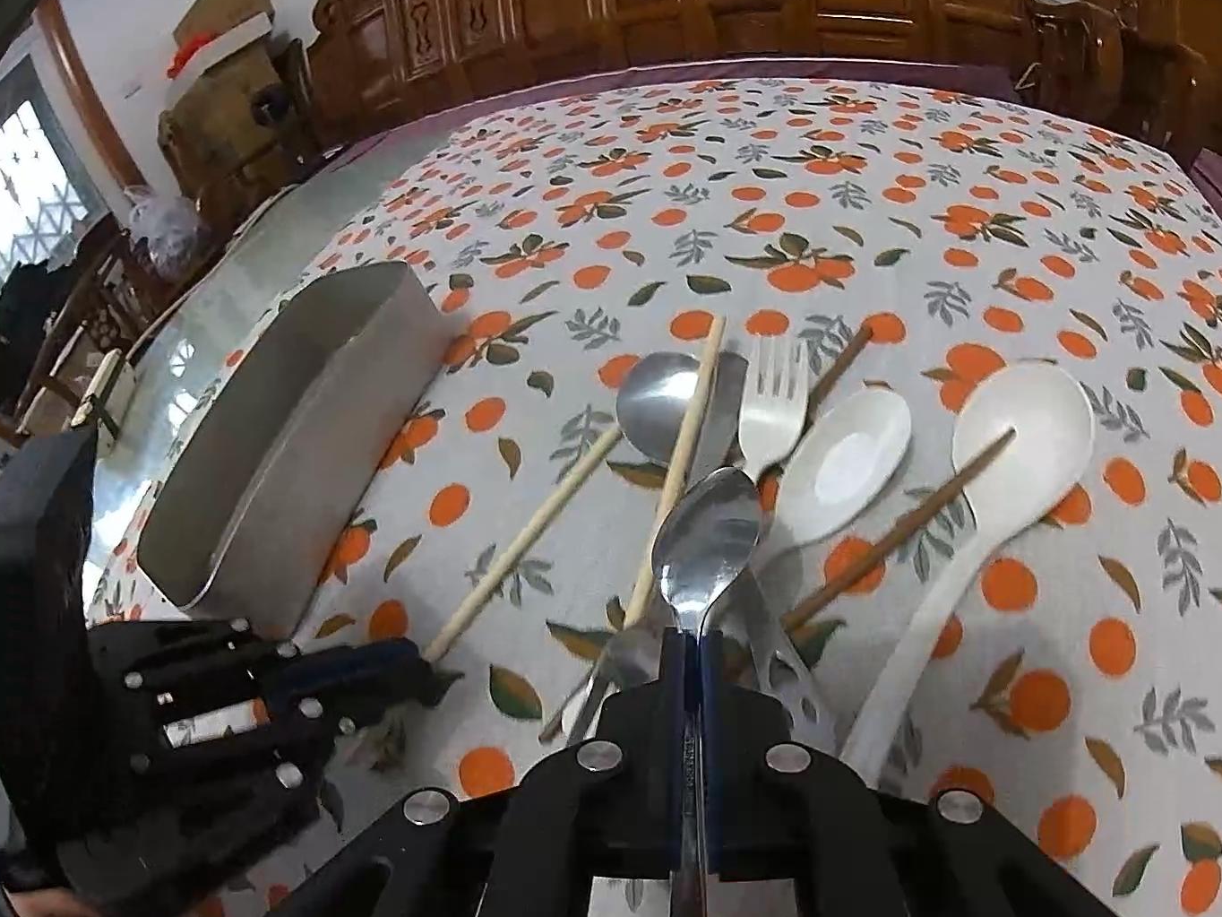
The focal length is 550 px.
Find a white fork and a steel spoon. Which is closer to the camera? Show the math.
White fork: pixel (771, 409), depth ≈ 20.5 cm
Steel spoon: pixel (709, 535), depth ≈ 13.7 cm
Compare the depths: 13.7 < 20.5
Answer: steel spoon
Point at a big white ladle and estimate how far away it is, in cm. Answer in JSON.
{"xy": [1021, 428], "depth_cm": 17.5}
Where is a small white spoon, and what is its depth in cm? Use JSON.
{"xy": [851, 464], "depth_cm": 18.2}
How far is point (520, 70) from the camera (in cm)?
101.9
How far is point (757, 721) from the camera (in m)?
0.092
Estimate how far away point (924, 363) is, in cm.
21.3
